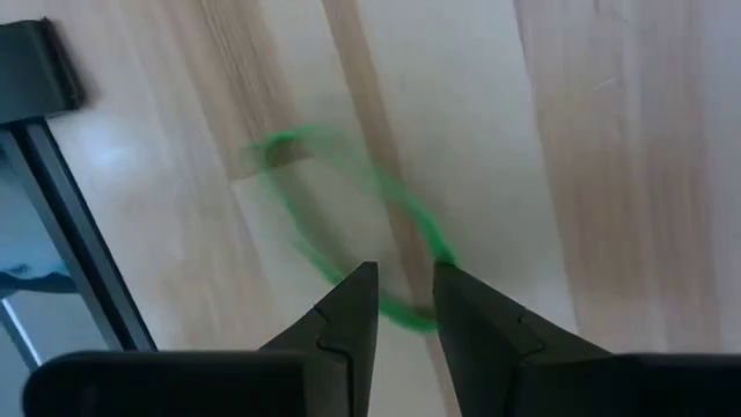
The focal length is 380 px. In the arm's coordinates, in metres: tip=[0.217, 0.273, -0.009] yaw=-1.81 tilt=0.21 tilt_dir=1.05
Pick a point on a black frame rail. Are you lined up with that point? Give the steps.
Black frame rail: pixel (70, 220)
Where the gripper would land: (411, 268)
Gap right in the picture ~ -0.119 m
Gap up in the picture ~ 0.008 m
Picture right, in the arm's axes = (cos(yaw), sin(yaw)) = (cos(-1.81), sin(-1.81)) = (-0.237, -0.972)
Picture up, in the arm's axes = (-sin(yaw), cos(yaw)) = (0.972, -0.237)
Move = gap right * picture right + gap up * picture up = -0.119 * (-0.237, -0.972) + 0.008 * (0.972, -0.237) = (0.036, 0.114) m
Goal = tip + move = (0.217, 0.273) + (0.036, 0.114) = (0.253, 0.387) m
Distance to move = sqrt(0.036**2 + 0.114**2) = 0.120 m
Lined up (within 0.02 m)? 0.120 >= 0.02, so no
